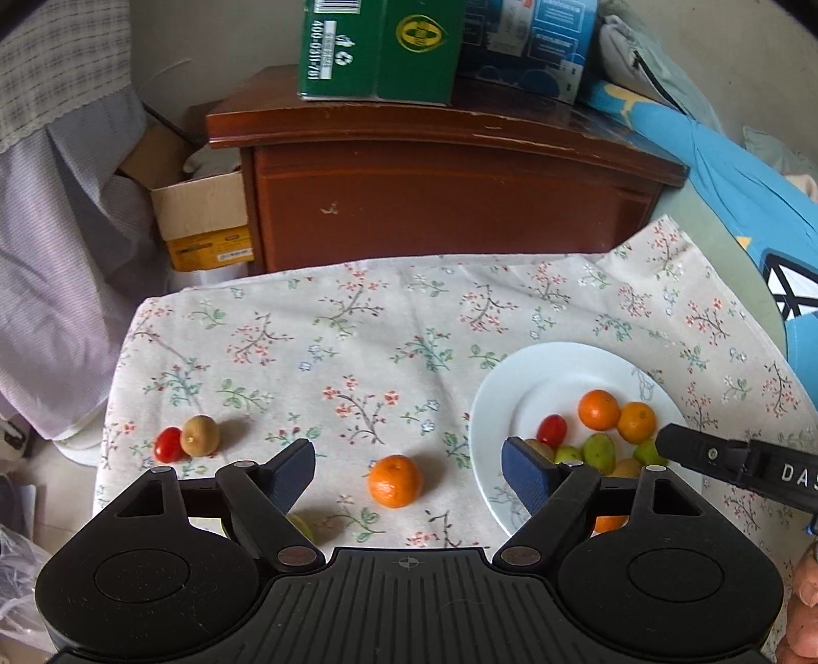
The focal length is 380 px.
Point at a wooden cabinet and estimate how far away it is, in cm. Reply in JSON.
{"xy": [450, 204], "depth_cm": 33.3}
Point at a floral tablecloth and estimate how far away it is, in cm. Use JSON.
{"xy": [317, 348], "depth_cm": 30.1}
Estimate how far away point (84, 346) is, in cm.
36.0
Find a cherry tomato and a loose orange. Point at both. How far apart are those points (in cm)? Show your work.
Cherry tomato: at (169, 443), depth ≈ 21.4 cm
Loose orange: at (394, 481), depth ≈ 21.1 cm
Offset across the image ≈ 15.2 cm
Depth offset = 21.4 - 21.1 = 0.3 cm
Total distance = √(offset across the image² + depth offset²) = √(15.2² + 0.3²) = 15.2 cm
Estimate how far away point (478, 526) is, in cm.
22.1
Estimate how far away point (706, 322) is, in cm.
32.6
